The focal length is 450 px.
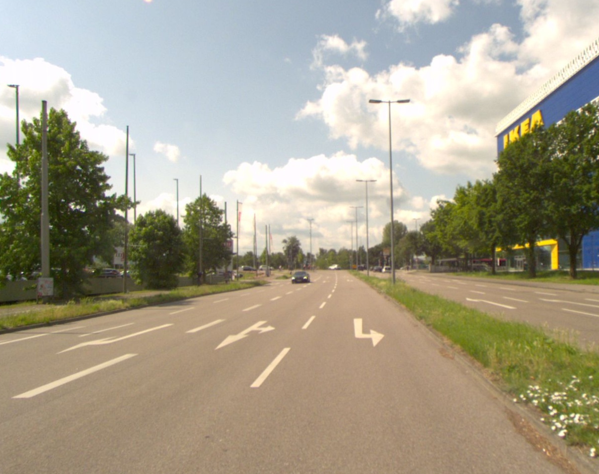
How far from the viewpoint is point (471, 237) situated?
188 feet

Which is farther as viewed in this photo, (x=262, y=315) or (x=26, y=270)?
(x=26, y=270)

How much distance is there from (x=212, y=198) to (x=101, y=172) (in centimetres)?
2554

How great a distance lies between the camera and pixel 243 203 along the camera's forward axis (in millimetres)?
66232

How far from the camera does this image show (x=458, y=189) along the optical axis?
70.2m

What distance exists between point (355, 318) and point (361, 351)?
18.9 feet

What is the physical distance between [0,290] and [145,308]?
27.0ft

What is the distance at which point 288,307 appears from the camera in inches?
770

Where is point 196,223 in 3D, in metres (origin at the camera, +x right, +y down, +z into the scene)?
(-10.63, -1.26, 50.45)

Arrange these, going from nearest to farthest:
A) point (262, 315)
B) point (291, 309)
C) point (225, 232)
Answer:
point (262, 315), point (291, 309), point (225, 232)

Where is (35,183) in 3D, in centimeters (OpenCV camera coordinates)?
(-1323, -263, 2508)

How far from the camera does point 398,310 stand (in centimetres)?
1652

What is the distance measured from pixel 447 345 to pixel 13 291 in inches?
1200

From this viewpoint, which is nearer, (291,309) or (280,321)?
(280,321)

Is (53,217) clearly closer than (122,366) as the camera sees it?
No

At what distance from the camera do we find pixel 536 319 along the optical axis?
12.4 metres

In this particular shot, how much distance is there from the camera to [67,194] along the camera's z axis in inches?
1012

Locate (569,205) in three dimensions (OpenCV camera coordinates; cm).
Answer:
(2195, -254, 3468)

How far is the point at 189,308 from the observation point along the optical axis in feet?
70.0

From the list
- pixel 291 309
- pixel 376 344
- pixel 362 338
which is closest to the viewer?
pixel 376 344

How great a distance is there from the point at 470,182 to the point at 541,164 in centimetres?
3556

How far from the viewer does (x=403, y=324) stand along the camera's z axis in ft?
41.9

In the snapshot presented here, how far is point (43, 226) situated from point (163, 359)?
1710 centimetres
